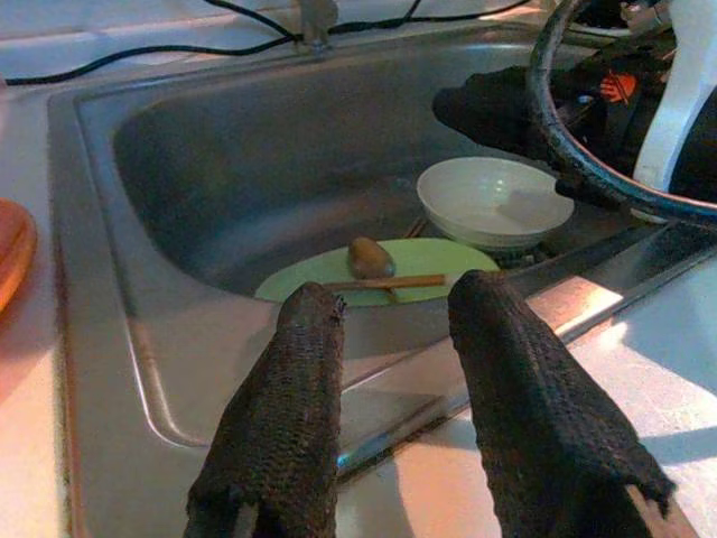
Operator: what depth is pixel [398, 267] at
Robot: Around 445 millimetres.
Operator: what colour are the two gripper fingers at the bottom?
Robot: Black or very dark brown
Operator: I'm checking: the white bowl at [493, 202] further than 300 millimetres from the camera?
Robot: Yes.
Operator: Looking at this photo, is pixel [431, 406] or pixel [266, 386] farther from where the picture was taken?
Robot: Pixel [431, 406] sits farther back.
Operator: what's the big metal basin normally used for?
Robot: Washing dishes
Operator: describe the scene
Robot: A metal kitchen sink is set into a light countertop, with a few dishes and a small brownish rounded object inside. Two dark, textured gripper fingers reach in from the bottom, and a black robotic gripper with a cable loop is at the upper right. A thin cable runs along the back of the sink.
Operator: Quick one: depth of the pale green plate at [421, 257]?
Robot: About 452 millimetres.
